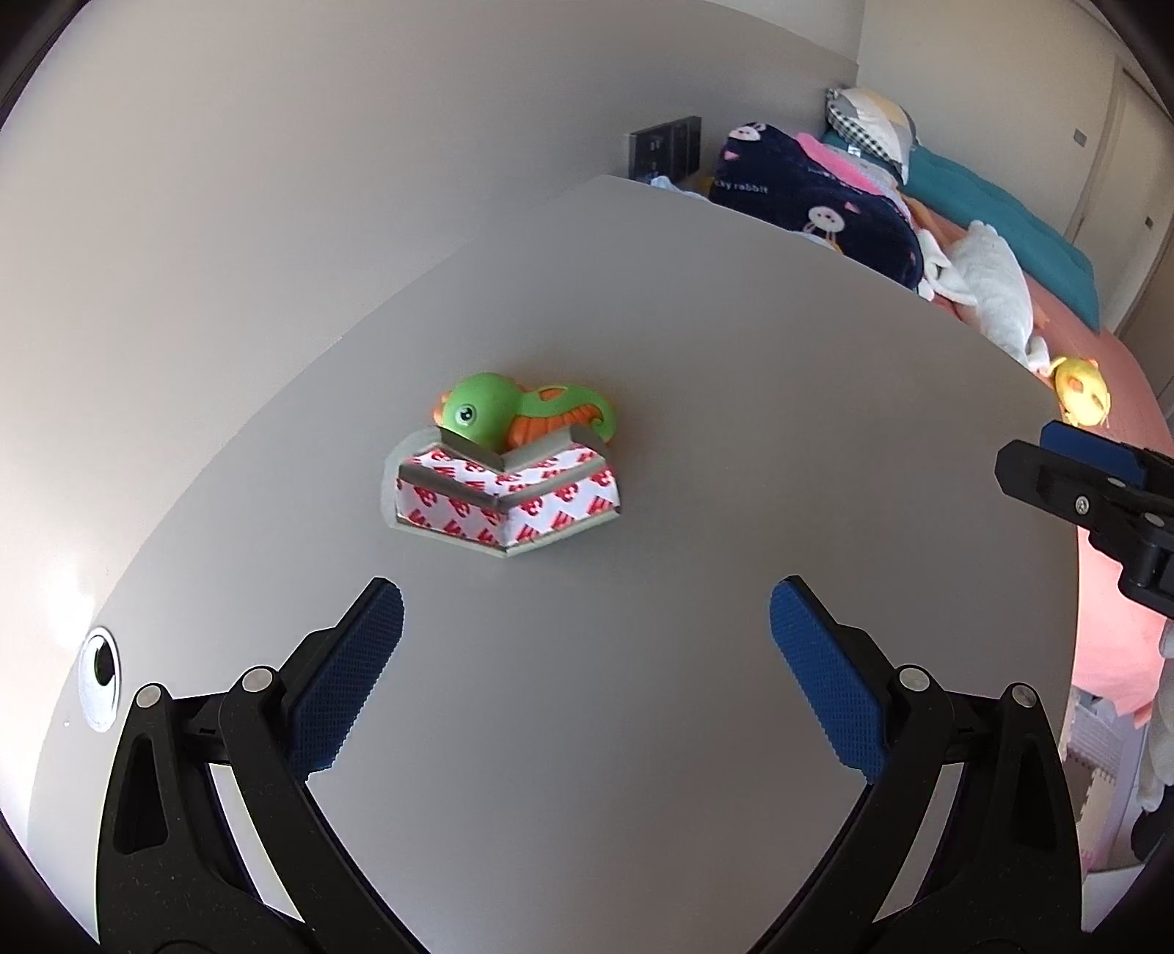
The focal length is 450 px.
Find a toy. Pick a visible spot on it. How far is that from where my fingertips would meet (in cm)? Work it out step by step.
Where the fingertips would meet: pixel (588, 586), depth ≈ 13.1 cm
Toy: pixel (486, 409), depth ≈ 18.1 cm
Forward = object depth - fingertip depth = 18.1 - 13.1 = 5.0 cm
Right of the fingertips ≈ -4.1 cm
Down from the fingertips ≈ -5.9 cm
Total distance = √(forward² + right² + down²) = √(5.0² + (-4.1)² + (-5.9)²) = 8.8 cm
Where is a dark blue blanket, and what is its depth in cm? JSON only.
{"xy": [764, 177], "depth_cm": 45.4}
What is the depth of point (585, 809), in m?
0.123
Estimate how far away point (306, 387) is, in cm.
23.0
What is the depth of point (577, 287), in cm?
27.4
